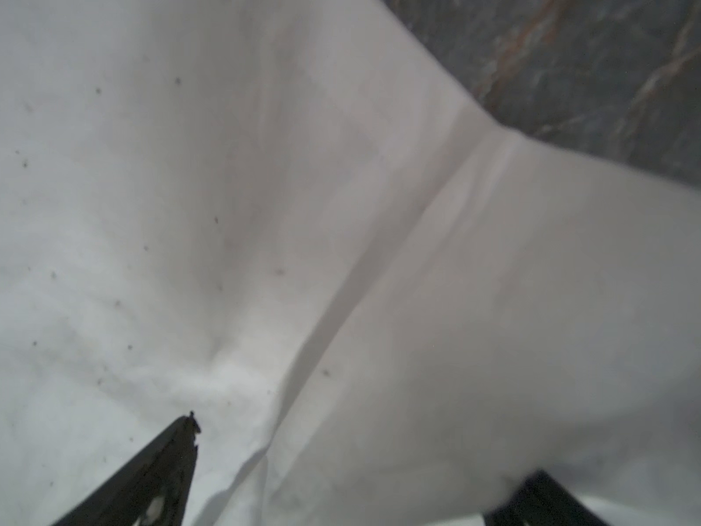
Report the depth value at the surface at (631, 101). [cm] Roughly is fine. 7
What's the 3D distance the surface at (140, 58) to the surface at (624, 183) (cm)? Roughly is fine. 14
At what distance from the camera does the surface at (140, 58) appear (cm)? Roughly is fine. 8
